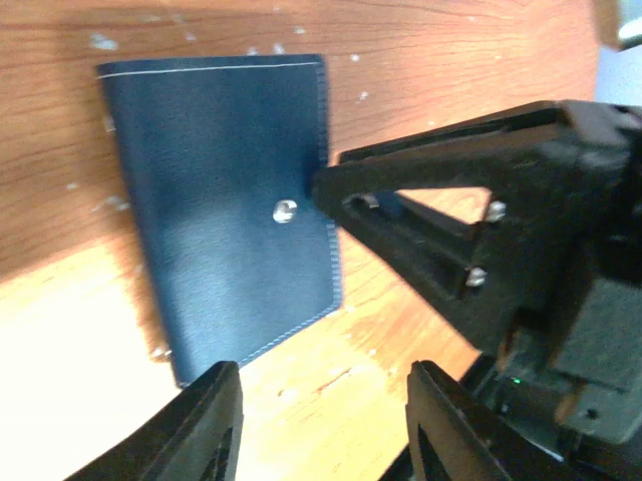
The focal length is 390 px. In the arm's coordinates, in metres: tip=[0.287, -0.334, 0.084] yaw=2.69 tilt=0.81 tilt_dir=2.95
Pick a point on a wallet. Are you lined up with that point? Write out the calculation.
Wallet: pixel (222, 135)
Where the gripper would land if lowered straight down: (204, 315)
Error right in the image ≈ 0.007 m
Error up in the image ≈ 0.059 m
Image right, in the arm's axes = (cos(yaw), sin(yaw)) = (cos(2.69), sin(2.69)) = (-0.900, 0.436)
Image up, in the arm's axes = (-sin(yaw), cos(yaw)) = (-0.436, -0.900)
Move = error right · image right + error up · image up = 0.007 · (-0.900, 0.436) + 0.059 · (-0.436, -0.900) = (-0.032, -0.050) m
Goal = tip + move = (0.287, -0.334) + (-0.032, -0.050) = (0.255, -0.384) m
Length of the move = √((-0.032)² + (-0.050)²) = 0.059 m
Lined up (within 0.02 m)? 0.059 ≥ 0.02, so no
